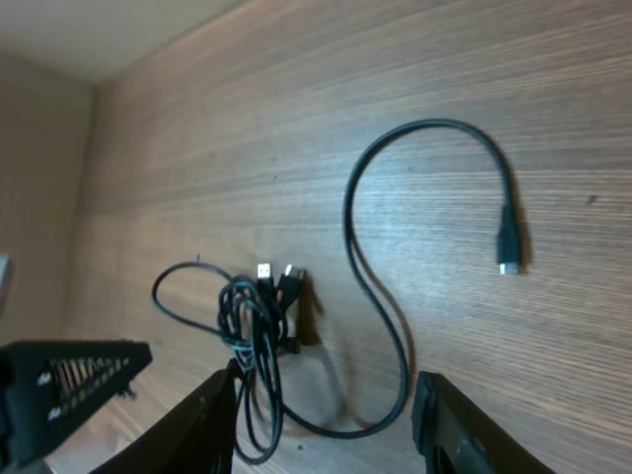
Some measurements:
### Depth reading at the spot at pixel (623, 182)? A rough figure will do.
234 mm

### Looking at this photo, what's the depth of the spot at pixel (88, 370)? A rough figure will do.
260 mm

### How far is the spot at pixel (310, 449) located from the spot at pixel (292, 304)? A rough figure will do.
130 mm

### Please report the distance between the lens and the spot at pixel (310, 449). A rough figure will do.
380 mm

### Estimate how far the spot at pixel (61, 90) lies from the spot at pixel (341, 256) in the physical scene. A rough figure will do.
792 mm

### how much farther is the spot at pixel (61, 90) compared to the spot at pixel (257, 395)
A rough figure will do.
437 mm

